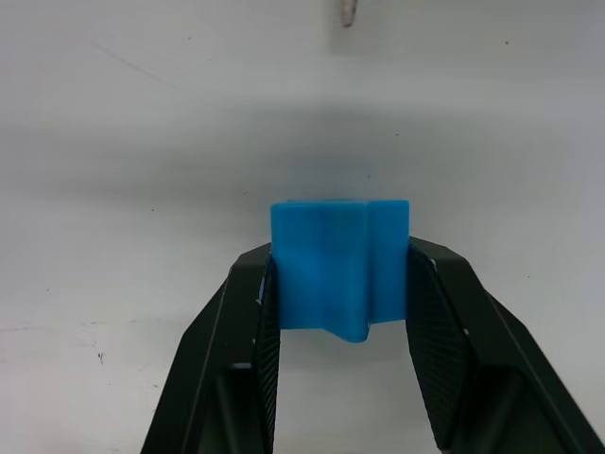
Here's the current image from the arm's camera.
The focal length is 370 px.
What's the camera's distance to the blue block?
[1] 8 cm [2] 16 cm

1

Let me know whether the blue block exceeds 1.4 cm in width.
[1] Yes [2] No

1

